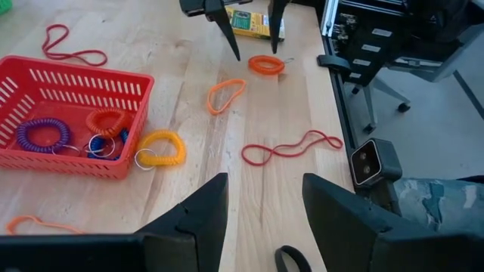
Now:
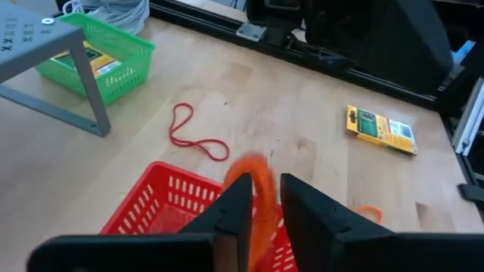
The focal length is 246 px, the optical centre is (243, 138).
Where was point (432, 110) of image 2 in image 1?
[308, 6]
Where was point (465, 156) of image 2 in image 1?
[329, 36]
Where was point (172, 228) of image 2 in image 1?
[51, 117]
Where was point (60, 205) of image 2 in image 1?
out of view
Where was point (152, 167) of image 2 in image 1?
[5, 60]
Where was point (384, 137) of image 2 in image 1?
[256, 28]
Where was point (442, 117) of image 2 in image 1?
[316, 10]
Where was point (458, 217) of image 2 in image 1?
[311, 78]
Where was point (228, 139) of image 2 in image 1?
[106, 48]
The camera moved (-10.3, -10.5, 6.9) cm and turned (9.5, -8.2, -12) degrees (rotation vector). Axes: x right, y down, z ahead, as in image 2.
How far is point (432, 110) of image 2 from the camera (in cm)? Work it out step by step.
In image 1: (308, 6)
Lens distortion: small
With the camera's turn undone = (308, 6) rotated by (-9.5, 8.2, 12) degrees = (363, 68)
Shift in x = 363 - 432 = -69 px
Pixels from centre = 363 - 243 = 120 px
Depth = (focal length * move right - pixels from centre * move ahead) / shift = (246 * (-10.3) - 120 * 6.9) / (-69) = (-2533.8 - 828) / (-69) = -3361.8 / (-69) = 48.7 cm
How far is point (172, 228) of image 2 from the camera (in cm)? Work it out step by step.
In image 1: (51, 117)
Lens distortion: small
With the camera's turn undone = (51, 117) rotated by (-9.5, 8.2, 12) degrees = (107, 126)
Shift in y = 126 - 228 = -102 px
Pixels from centre = 126 - 138 = -12 px
Depth = (focal length * move down - pixels from centre * move ahead) / shift = (246 * (-10.5) - (-12) * 6.9) / (-102) = (-2583 - (-82.8)) / (-102) = -2500.2 / (-102) = 24.5 cm
